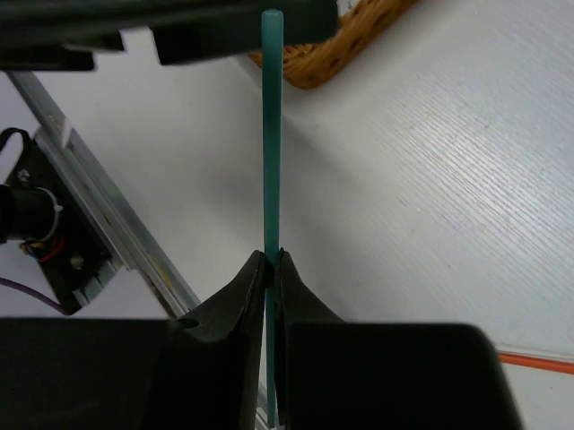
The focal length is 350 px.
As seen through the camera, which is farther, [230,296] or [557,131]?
[557,131]

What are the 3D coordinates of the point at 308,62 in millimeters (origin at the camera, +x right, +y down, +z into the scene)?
(16, -116, 256)

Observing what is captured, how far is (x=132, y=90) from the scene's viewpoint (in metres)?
0.406

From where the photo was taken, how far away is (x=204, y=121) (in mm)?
365

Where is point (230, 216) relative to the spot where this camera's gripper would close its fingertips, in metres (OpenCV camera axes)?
(-0.050, -0.020, 0.200)

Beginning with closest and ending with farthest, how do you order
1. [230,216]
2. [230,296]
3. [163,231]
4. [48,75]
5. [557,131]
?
[230,296] < [557,131] < [230,216] < [163,231] < [48,75]

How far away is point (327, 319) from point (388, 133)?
0.809ft

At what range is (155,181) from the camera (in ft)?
1.273

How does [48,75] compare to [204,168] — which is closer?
[204,168]

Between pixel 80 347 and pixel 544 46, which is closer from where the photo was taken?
pixel 80 347

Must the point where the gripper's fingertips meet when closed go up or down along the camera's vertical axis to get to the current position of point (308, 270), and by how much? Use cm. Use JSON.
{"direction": "down", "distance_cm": 2.8}

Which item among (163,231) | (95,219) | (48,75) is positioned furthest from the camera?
(48,75)

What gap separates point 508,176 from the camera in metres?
0.259

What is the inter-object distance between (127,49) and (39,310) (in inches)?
13.67

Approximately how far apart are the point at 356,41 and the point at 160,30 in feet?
0.599

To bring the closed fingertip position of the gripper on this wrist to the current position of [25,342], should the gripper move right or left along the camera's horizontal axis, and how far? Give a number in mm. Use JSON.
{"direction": "left", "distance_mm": 18}

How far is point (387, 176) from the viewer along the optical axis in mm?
292

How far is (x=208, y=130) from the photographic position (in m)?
0.363

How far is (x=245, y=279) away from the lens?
0.352ft

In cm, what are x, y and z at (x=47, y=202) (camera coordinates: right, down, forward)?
(-28.3, -2.2, 41.0)

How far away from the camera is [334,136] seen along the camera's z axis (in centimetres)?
31.1

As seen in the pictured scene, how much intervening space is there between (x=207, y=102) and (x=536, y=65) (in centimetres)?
28.8

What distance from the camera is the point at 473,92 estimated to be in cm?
27.0

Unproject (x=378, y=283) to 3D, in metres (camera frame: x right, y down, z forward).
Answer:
(0.076, 0.053, 0.292)

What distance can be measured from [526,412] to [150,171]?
1.323 ft

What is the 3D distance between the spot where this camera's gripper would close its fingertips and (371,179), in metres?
0.175

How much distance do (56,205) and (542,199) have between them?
49.0 cm
